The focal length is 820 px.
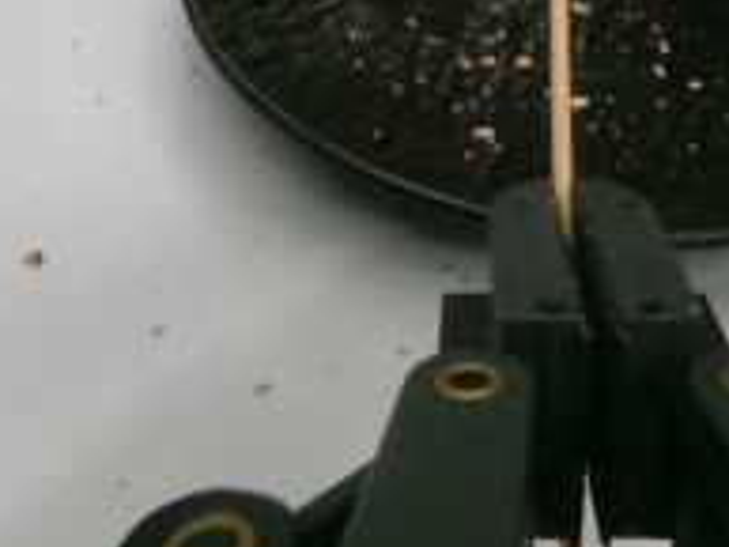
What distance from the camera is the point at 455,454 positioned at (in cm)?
6.3

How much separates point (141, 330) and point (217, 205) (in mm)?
33

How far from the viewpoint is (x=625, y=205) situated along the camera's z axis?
95 millimetres

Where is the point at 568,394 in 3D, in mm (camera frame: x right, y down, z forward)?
(20, 12, 78)

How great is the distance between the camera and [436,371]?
0.074 m

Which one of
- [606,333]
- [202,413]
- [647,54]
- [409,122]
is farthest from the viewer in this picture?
[647,54]

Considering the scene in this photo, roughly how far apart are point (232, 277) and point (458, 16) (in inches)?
3.66

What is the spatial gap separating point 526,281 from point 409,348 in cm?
8.0

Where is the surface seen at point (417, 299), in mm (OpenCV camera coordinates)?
(11, 5, 168)

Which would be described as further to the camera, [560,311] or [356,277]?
[356,277]

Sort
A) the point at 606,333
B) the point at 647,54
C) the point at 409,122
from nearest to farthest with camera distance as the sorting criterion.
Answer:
the point at 606,333 < the point at 409,122 < the point at 647,54

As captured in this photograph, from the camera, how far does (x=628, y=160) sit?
0.174m

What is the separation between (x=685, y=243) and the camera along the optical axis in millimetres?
147

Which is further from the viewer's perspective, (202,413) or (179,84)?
(179,84)

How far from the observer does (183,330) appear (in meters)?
0.165

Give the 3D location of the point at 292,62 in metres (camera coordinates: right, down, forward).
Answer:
(-0.016, -0.048, 0.185)

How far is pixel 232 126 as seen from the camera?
19.9 centimetres

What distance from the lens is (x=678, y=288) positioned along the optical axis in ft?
0.254

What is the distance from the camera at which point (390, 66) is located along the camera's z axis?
193mm

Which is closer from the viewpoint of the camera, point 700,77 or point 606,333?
point 606,333

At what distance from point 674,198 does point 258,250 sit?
8.7cm

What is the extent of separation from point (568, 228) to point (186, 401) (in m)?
0.087

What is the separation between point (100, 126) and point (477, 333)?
0.458ft
